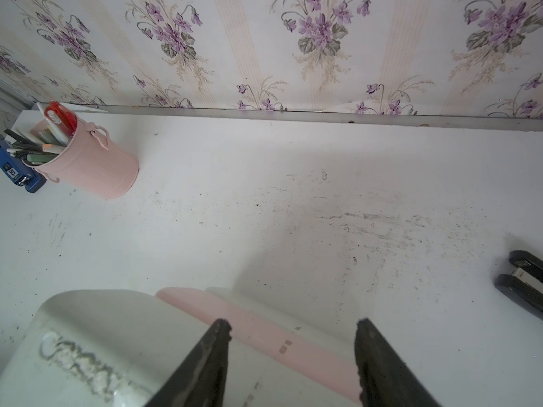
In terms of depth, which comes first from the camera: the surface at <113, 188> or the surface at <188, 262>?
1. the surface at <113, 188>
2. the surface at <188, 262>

2

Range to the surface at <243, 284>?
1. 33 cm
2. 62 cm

1

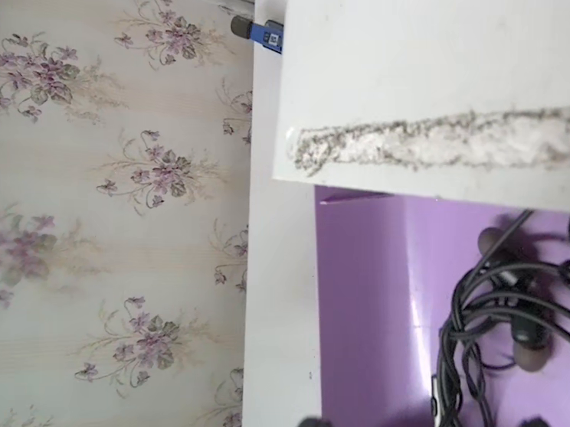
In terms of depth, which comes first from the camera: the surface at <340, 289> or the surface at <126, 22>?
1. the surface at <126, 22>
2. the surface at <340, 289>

2

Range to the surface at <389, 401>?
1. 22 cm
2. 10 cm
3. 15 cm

1

